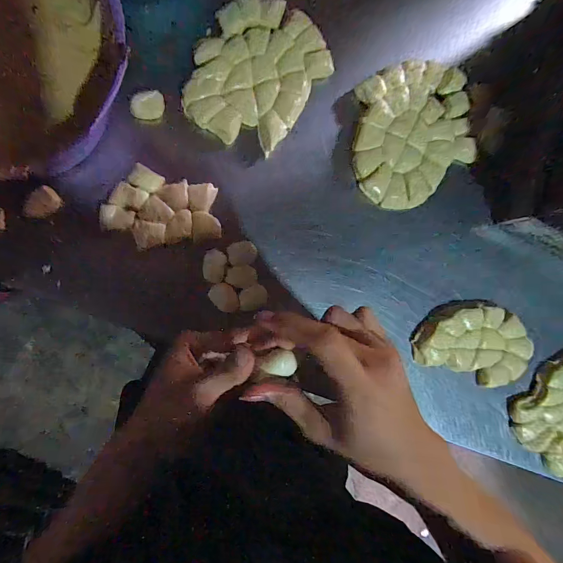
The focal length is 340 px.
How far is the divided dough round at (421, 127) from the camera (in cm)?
48.1
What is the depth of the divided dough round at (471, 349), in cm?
50.5
